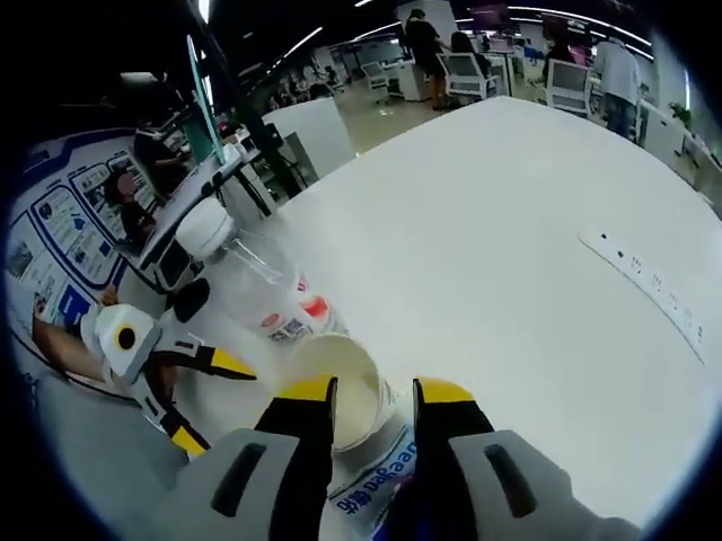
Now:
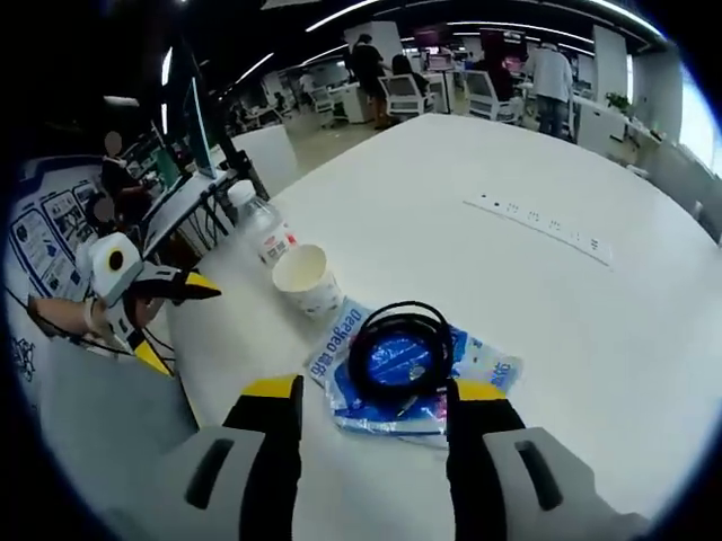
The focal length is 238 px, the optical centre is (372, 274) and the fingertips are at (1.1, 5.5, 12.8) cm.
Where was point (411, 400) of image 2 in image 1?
out of view
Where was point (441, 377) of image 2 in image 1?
out of view
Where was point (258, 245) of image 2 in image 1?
[252, 324]
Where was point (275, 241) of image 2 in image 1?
[282, 321]
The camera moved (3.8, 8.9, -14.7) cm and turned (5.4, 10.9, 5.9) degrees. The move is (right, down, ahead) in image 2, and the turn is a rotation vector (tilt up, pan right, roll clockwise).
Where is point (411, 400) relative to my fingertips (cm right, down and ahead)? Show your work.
In image 1: out of view, so can't triangulate
Depth by eye: about 17.6 cm
Right of the camera: about 3.3 cm
Down from the camera: about 10.5 cm
From the fingertips = (right, down, depth) - fingertips = (3.3, 10.5, 17.6) - (1.1, 5.5, 12.8) = (2.2, 5.0, 4.8) cm
Would closing now pinch that exact spot? no
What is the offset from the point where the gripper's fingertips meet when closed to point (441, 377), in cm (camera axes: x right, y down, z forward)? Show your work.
In image 1: out of view, so can't triangulate
Depth by eye: about 18.1 cm
Right of the camera: about 5.8 cm
Down from the camera: about 8.6 cm
From the fingertips = (right, down, depth) - fingertips = (5.8, 8.6, 18.1) - (1.1, 5.5, 12.8) = (4.7, 3.1, 5.3) cm
Would closing now pinch that exact spot? no
